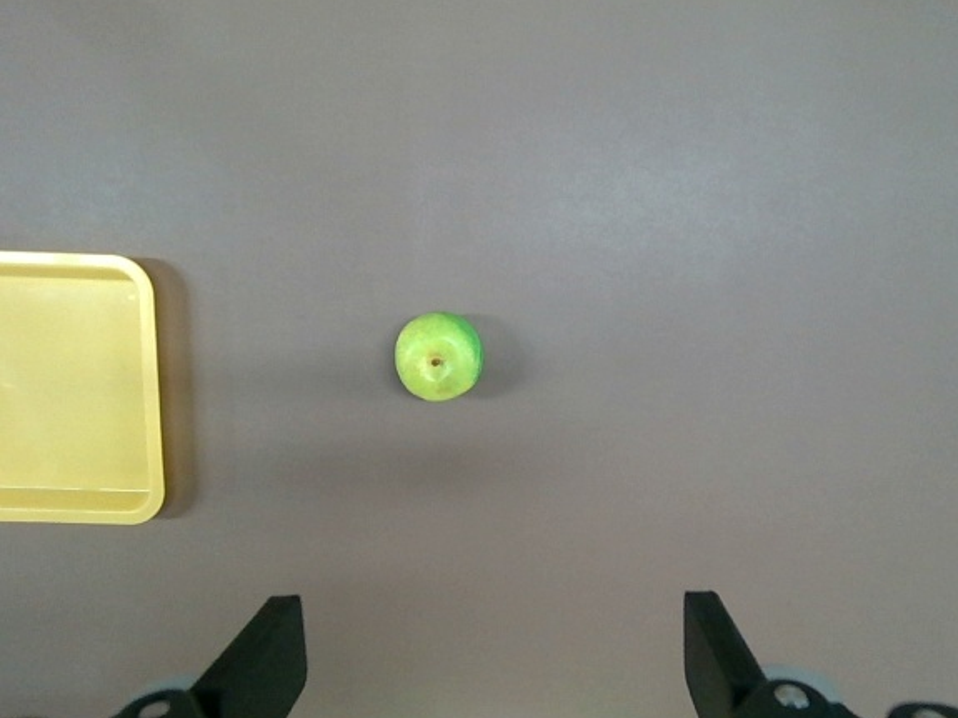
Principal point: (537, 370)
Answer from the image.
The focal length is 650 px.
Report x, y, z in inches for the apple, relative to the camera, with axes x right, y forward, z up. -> (-3.4, 22.3, 0.9)
